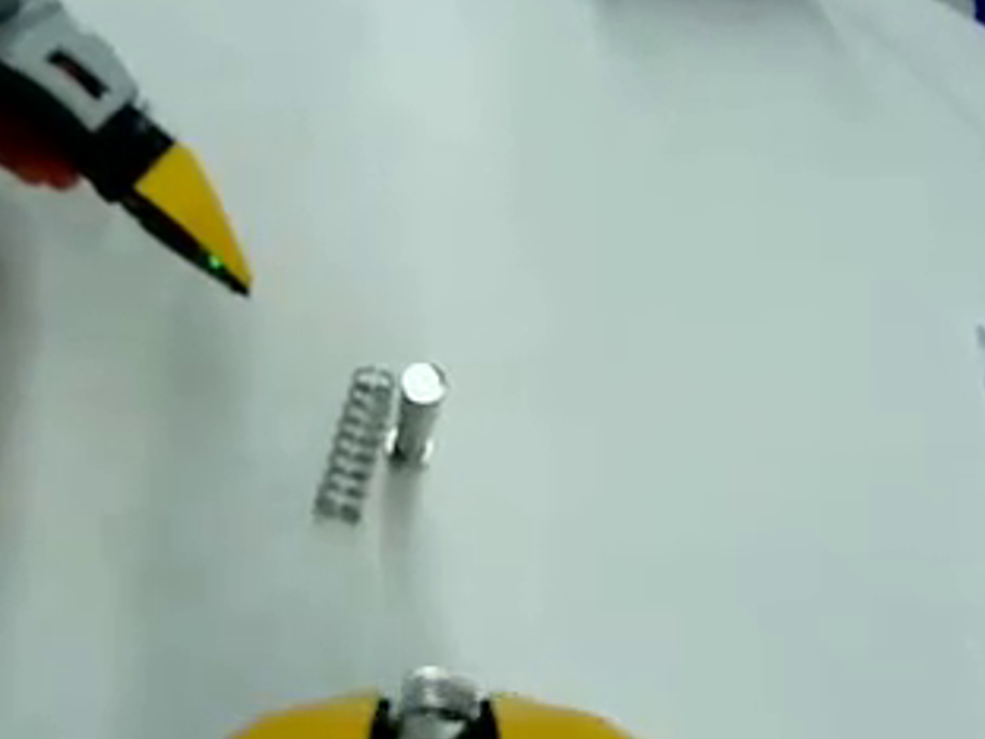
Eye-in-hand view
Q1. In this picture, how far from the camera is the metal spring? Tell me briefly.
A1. Roughly 228 mm from the viewpoint.

